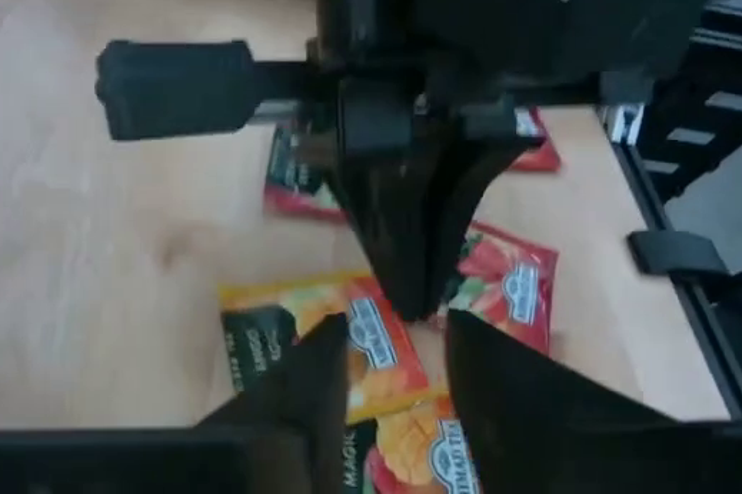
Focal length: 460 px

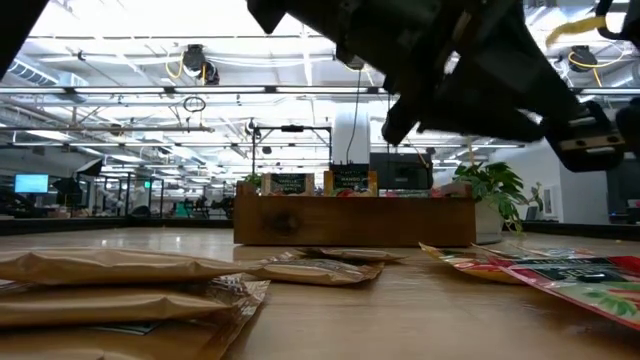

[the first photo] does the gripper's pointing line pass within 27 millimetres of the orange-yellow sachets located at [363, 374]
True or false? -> false
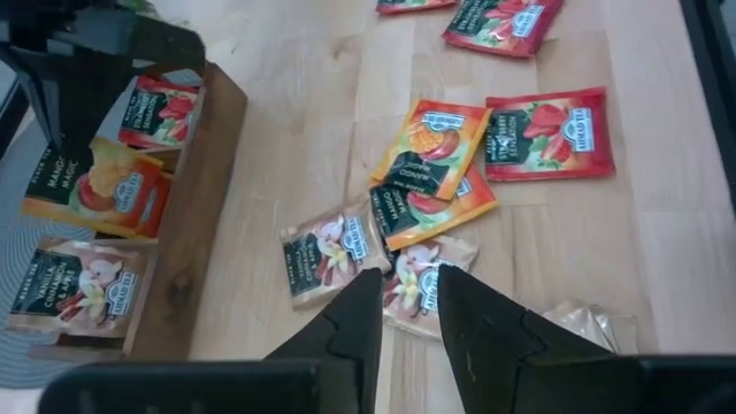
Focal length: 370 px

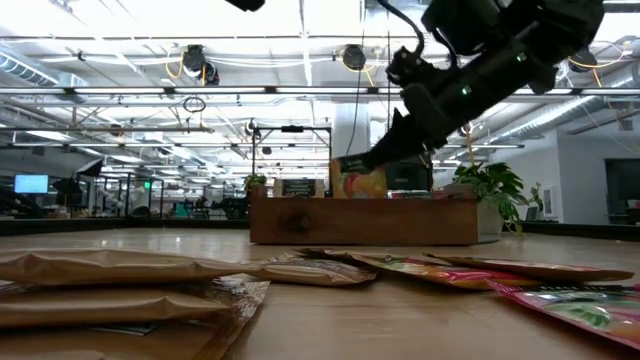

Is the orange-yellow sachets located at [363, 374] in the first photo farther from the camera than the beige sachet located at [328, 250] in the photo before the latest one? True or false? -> false
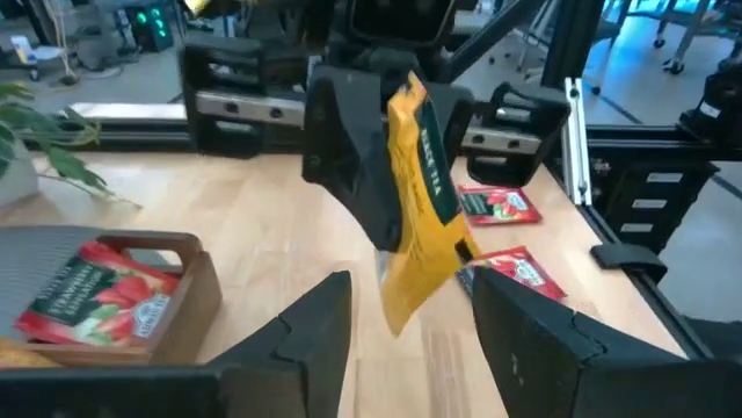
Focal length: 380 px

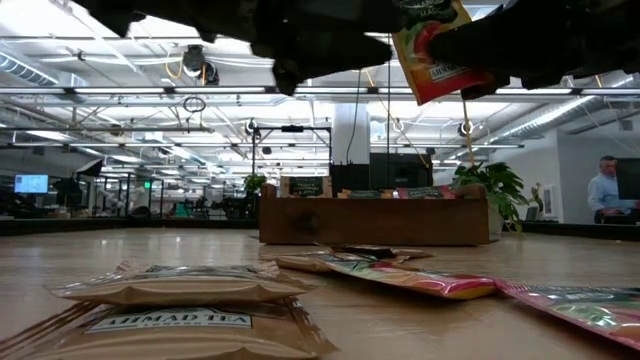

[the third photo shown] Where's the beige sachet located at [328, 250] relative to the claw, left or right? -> left
